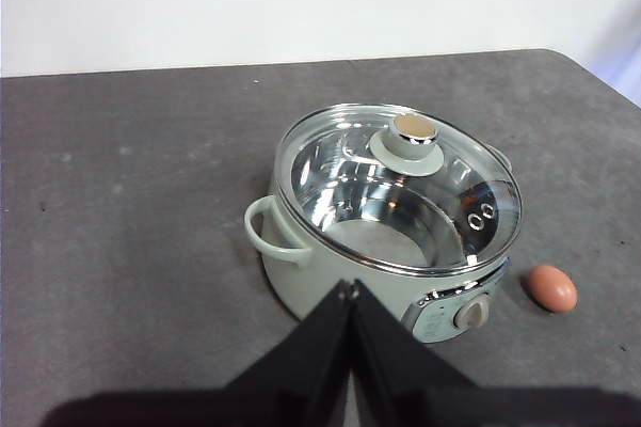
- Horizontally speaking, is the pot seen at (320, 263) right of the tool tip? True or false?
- False
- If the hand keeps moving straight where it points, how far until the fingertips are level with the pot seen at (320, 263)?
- Close to 9.2 inches.
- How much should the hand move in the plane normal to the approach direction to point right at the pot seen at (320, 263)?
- It's 0.9 inches left and 4.5 inches down in the gripper's frame.
